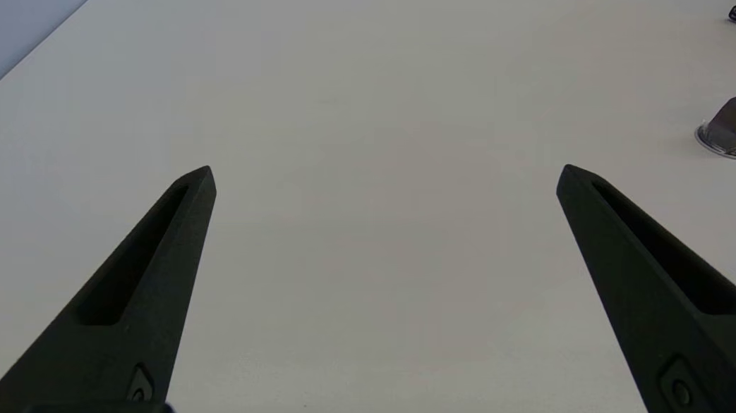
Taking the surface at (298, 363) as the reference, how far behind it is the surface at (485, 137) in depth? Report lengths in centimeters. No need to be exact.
11 cm
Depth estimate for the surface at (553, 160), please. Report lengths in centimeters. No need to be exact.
27 cm
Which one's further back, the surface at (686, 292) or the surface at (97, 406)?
The surface at (686, 292)
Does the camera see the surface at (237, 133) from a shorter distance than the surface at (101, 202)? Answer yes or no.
No
